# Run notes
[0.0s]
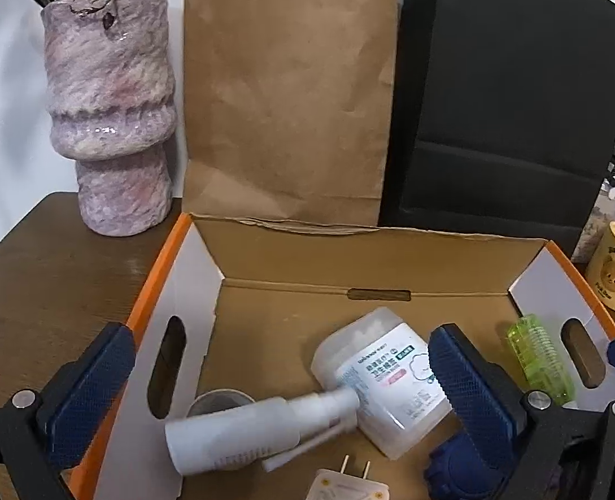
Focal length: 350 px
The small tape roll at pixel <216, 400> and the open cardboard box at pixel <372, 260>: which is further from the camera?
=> open cardboard box
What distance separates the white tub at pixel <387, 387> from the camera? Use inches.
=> 6.9
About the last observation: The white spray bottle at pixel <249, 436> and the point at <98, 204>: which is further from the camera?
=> point at <98, 204>
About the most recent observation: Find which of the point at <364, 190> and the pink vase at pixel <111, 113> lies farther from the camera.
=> point at <364, 190>
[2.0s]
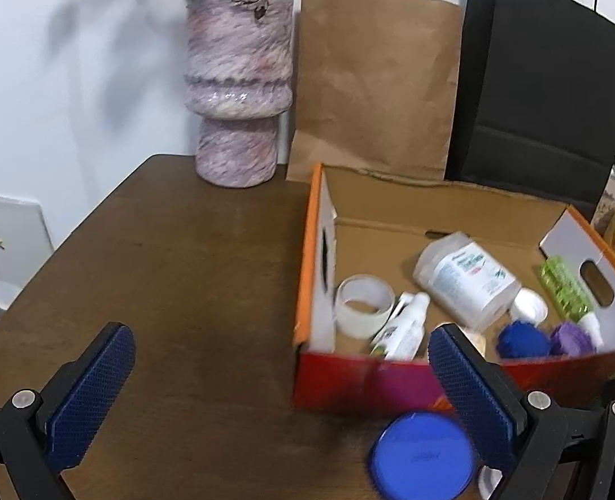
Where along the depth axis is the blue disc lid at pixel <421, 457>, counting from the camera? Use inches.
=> 6.6
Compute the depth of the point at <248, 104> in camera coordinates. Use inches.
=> 13.4
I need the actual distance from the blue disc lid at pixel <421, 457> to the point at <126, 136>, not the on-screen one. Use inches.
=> 22.6
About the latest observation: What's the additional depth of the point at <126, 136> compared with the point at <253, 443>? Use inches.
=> 12.3
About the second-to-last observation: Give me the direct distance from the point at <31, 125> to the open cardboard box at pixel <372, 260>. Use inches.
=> 18.1
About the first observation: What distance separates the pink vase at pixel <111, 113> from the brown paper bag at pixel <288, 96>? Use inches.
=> 6.0
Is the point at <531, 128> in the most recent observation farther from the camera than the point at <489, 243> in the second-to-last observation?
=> Yes
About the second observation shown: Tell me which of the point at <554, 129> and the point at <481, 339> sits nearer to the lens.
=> point at <481, 339>
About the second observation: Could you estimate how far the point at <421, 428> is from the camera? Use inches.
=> 7.2
